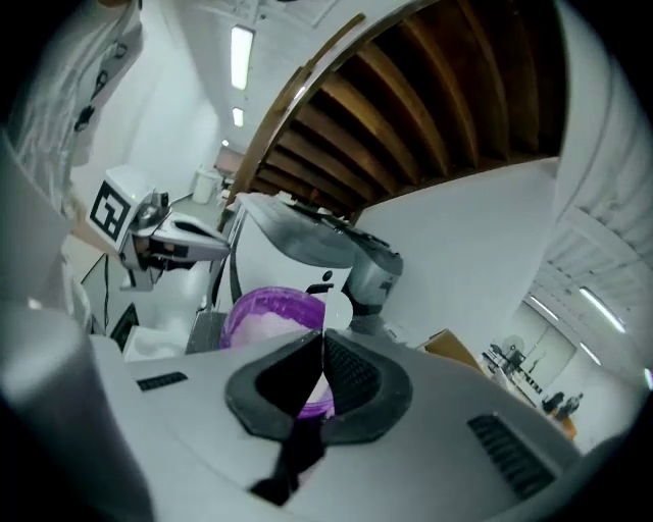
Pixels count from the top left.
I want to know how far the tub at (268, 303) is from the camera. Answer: About 22.1cm from the camera.
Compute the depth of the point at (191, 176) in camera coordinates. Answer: About 243.2cm.
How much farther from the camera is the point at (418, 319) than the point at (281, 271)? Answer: Close to 71.4cm.
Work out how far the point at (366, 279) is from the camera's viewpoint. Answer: Approximately 100.2cm.
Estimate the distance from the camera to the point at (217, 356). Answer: Its depth is about 5.8cm.
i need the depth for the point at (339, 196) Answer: Estimated at 172.8cm.
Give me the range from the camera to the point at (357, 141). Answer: Close to 103.2cm.
